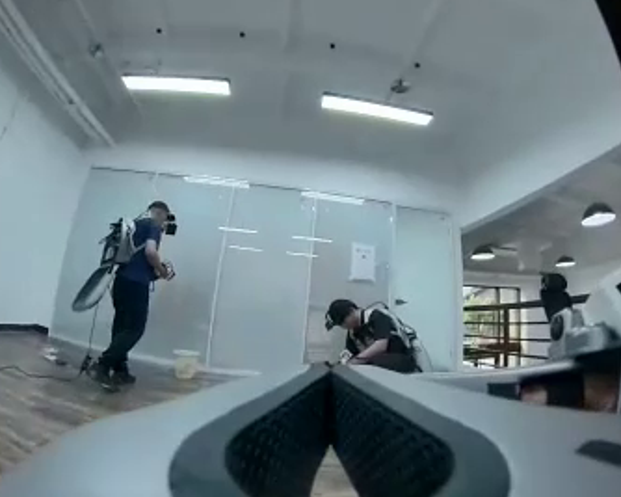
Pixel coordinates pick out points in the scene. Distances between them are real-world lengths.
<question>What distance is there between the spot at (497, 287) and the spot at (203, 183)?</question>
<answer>~6.53 meters</answer>
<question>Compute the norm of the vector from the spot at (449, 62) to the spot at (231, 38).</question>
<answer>~2.65 meters</answer>
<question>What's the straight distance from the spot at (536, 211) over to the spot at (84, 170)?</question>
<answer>~7.72 meters</answer>
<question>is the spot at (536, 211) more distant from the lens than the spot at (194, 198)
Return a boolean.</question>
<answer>true</answer>
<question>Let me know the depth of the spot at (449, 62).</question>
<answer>~2.70 meters</answer>
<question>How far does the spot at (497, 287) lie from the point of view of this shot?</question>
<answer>~5.85 meters</answer>
